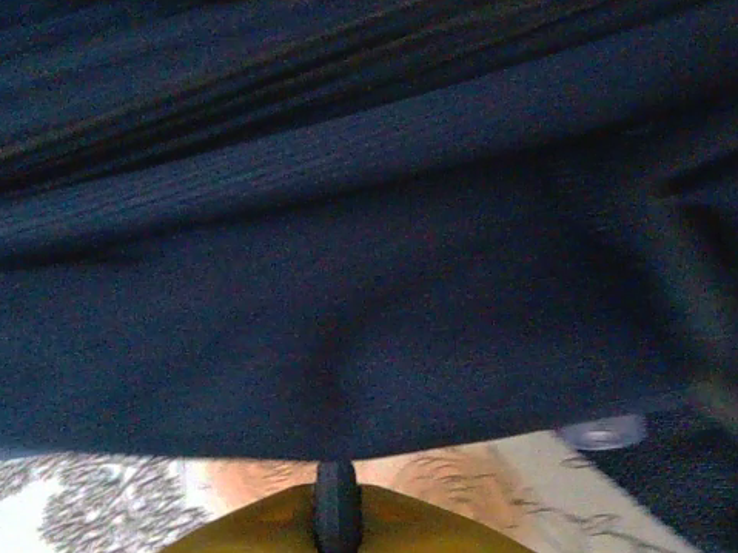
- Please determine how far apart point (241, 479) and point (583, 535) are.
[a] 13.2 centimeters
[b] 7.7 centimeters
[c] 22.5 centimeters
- b
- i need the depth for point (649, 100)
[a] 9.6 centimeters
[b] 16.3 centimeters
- a
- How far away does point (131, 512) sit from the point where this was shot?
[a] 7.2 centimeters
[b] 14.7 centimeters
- b
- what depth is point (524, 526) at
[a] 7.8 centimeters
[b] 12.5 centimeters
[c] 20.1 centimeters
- b
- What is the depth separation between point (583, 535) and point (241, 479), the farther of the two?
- 2.1 centimeters
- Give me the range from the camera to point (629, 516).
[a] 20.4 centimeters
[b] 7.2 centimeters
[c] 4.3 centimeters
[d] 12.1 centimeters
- d
